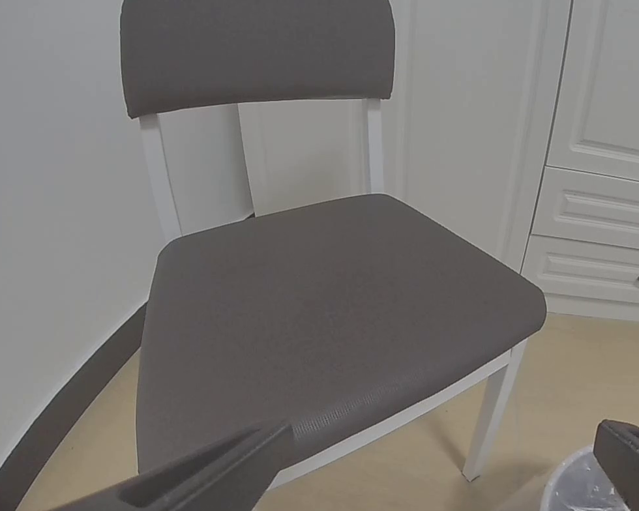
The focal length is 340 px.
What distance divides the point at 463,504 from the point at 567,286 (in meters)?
0.642

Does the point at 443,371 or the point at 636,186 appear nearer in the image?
the point at 443,371

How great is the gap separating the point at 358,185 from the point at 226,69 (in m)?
0.511

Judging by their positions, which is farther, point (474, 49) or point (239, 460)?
point (474, 49)

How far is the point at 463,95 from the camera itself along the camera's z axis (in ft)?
2.133

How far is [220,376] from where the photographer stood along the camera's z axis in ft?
0.871

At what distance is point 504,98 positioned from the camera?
61.2 cm

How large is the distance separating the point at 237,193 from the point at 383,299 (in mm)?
1061

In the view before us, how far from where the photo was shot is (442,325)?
0.911ft

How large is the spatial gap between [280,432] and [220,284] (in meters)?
0.295

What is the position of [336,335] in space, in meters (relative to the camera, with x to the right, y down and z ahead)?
(0.012, 0.068, 0.288)

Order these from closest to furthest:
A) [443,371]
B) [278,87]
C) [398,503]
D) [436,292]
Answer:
1. [443,371]
2. [436,292]
3. [278,87]
4. [398,503]

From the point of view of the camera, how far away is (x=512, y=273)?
1.081 ft

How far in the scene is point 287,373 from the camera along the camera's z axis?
259 millimetres

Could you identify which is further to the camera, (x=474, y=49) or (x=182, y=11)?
(x=474, y=49)

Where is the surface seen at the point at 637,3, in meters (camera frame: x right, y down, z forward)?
(0.583, -0.538, 0.373)

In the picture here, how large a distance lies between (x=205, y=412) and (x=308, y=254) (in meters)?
0.216

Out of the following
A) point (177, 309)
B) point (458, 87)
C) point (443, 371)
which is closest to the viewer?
point (443, 371)

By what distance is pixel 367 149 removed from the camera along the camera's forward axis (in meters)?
0.568

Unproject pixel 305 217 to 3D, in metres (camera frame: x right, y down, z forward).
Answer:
(-0.021, -0.054, 0.498)

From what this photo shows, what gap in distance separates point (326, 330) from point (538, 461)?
55.8 cm

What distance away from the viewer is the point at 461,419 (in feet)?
2.036

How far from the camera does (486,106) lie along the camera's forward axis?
638 millimetres
